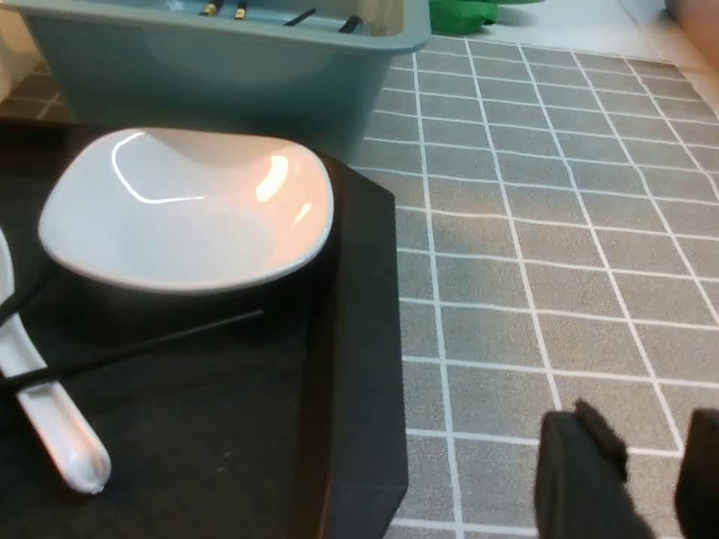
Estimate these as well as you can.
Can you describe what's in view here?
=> A white dish and a white long-handled utensil sit in a black tray or box on a grey tiled surface. Behind it is a grey-green plastic tub with a few dark, thin items in it, and something green is at the top edge. Dark gripper fingers show at the lower right.
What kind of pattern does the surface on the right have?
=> It has a grid of pale lines between grey tiles.
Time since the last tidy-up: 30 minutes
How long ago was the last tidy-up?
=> 30 minutes ago
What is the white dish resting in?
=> It is resting in the black tray or box.
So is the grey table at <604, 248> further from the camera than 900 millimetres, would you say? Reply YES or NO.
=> NO
